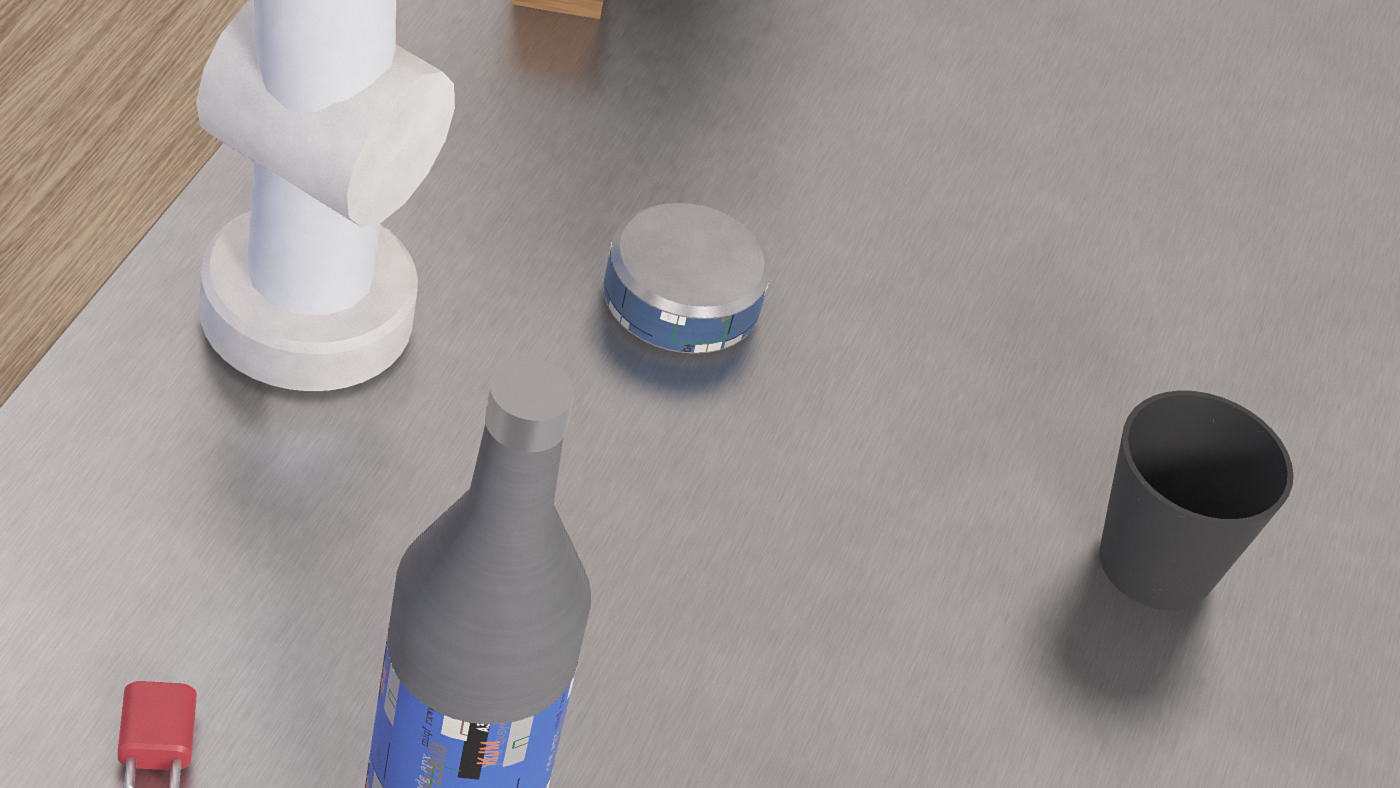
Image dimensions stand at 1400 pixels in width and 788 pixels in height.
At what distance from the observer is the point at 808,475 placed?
1352 mm

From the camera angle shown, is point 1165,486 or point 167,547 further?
point 1165,486

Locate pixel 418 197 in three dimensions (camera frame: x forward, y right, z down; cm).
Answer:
(143.9, -15.2, -10.6)

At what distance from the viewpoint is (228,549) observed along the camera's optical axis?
1255 mm

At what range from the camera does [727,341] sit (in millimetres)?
1393

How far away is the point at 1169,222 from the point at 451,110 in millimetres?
470

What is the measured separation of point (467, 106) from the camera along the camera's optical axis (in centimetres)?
149.6

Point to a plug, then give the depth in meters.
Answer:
(156,728), 1.159 meters

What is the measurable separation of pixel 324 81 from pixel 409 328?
0.609ft

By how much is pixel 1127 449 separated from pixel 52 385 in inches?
20.65

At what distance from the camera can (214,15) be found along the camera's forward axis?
2744mm

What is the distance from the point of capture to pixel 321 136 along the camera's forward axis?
1216 millimetres

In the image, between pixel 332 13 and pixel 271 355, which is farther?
pixel 271 355

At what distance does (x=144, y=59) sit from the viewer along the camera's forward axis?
268.0cm

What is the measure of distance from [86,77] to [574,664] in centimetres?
175.2

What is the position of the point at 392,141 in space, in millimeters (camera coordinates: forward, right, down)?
(1234, -142, -117)

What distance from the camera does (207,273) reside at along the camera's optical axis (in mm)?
1327

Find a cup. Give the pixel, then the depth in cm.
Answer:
(1199,476), 134.8 cm

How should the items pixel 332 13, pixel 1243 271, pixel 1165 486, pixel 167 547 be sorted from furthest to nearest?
pixel 1243 271 > pixel 1165 486 > pixel 167 547 > pixel 332 13
